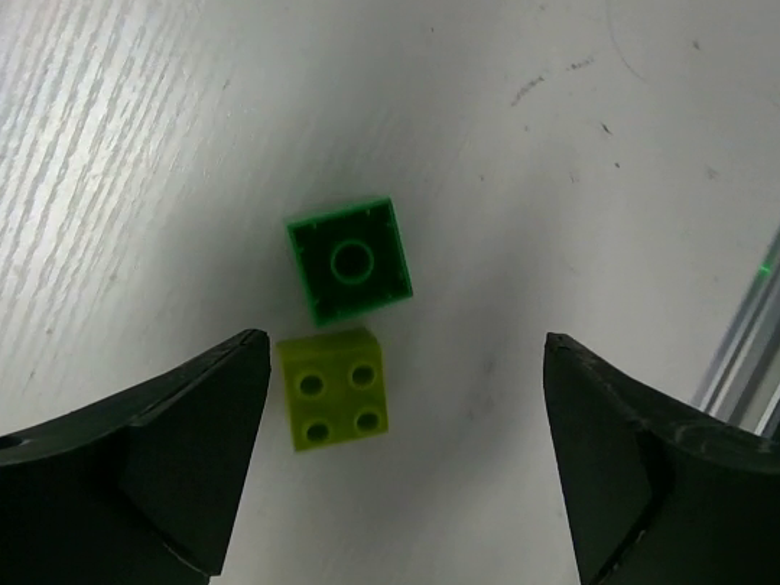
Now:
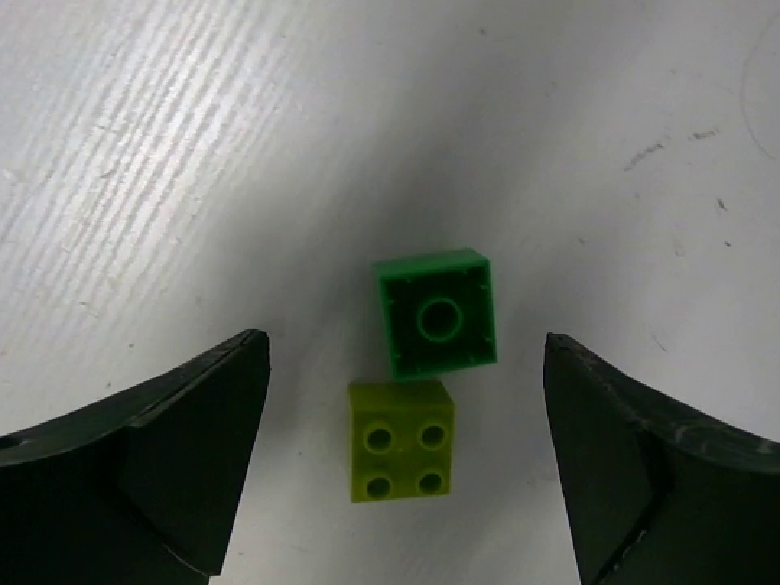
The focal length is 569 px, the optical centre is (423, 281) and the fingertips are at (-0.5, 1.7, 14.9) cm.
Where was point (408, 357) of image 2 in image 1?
[327, 302]
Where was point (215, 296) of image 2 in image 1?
[129, 272]
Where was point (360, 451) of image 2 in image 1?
[295, 399]
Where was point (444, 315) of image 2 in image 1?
[356, 257]
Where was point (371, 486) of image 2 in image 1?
[311, 431]
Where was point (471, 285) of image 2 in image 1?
[377, 224]
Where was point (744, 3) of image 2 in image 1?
out of view
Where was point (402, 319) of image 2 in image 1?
[315, 265]
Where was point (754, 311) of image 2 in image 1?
[651, 226]
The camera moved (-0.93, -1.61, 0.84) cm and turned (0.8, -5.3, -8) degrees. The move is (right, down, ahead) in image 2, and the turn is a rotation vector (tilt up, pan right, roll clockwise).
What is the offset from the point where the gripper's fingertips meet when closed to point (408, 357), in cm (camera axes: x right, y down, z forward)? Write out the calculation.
Match in image 1: (327, 302)
Lens distortion: small
Corrected for the turn = (327, 302) rotated by (-0.8, 5.3, 8) degrees = (378, 300)
Shift in y = 300 - 357 = -57 px
Pixels from centre = 300 - 281 = 19 px
Depth = (focal length * move down - pixels from centre * move ahead) / shift = (569 * (-1.61) - 19 * 0.84) / (-57) = (-916.09 - 15.96) / (-57) = -932.05 / (-57) = 16.4 cm
Right of the camera = (x - centre x) * depth / focal length = (408 - 423) * 16.4 / 569 = -0.4 cm
Down from the camera = (y - centre y) * depth / focal length = (357 - 281) * 16.4 / 569 = 2.2 cm
Offset = (right, down, depth) - fingertips = (-0.4, 2.2, 16.4) - (-0.5, 1.7, 14.9) = (0.1, 0.5, 1.5) cm
Between the fingers? maybe
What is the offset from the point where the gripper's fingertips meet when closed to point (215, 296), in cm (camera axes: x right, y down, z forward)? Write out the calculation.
Match in image 1: (129, 272)
Lens distortion: small
Corrected for the turn = (129, 272) rotated by (-0.8, 5.3, 8) degrees = (196, 245)
Shift in y = 245 - 296 = -51 px
Pixels from centre = 245 - 281 = -36 px
Depth = (focal length * move down - pixels from centre * move ahead) / shift = (569 * (-1.61) - (-36) * 0.84) / (-51) = (-916.09 - (-30.24)) / (-51) = -885.85 / (-51) = 17.4 cm
Right of the camera = (x - centre x) * depth / focal length = (215 - 423) * 17.4 / 569 = -6.4 cm
Down from the camera = (y - centre y) * depth / focal length = (296 - 281) * 17.4 / 569 = 0.5 cm
Offset = (right, down, depth) - fingertips = (-6.4, 0.5, 17.4) - (-0.5, 1.7, 14.9) = (-5.9, -1.2, 2.5) cm
Between the fingers? no
